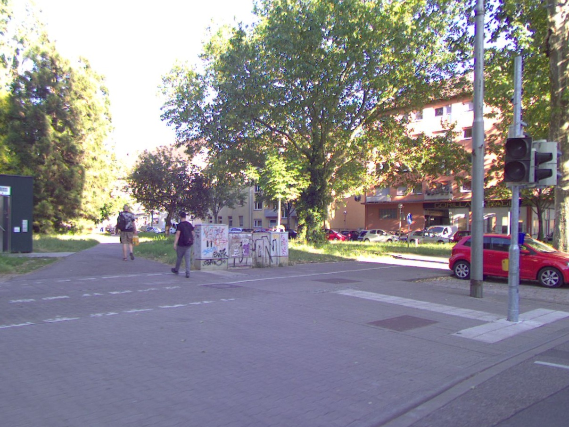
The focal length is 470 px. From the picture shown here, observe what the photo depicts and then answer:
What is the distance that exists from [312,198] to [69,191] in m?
19.1

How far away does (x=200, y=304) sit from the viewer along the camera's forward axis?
27.3 feet

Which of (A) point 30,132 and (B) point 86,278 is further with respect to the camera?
(A) point 30,132

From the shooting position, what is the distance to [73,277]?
11296 mm

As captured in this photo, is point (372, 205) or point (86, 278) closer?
point (86, 278)

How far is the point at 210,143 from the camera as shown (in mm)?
40165

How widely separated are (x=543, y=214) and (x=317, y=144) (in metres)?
22.5

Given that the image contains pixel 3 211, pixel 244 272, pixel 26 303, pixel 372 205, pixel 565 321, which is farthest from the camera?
pixel 372 205

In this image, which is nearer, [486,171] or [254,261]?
[486,171]

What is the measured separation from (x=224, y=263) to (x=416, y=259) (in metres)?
9.86

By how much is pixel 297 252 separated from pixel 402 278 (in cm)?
717

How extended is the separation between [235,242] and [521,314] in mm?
8982

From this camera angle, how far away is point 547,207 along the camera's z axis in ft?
146

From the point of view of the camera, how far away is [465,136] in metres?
54.6

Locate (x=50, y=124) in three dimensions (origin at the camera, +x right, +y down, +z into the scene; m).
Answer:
(-16.65, -6.11, 31.76)

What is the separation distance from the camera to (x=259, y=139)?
161 ft

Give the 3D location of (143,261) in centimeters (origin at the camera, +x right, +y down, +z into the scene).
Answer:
(-468, 154, 1500)

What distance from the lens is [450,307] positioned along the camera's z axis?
9.41 m

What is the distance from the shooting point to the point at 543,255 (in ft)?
47.4

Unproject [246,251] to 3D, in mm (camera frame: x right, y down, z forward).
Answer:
(-1333, 1249, 16055)

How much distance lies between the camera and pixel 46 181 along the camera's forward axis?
3278 cm

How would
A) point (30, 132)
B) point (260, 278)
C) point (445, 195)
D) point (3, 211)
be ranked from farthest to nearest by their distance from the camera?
point (445, 195) > point (30, 132) > point (3, 211) > point (260, 278)

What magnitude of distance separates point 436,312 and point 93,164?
31.8 m
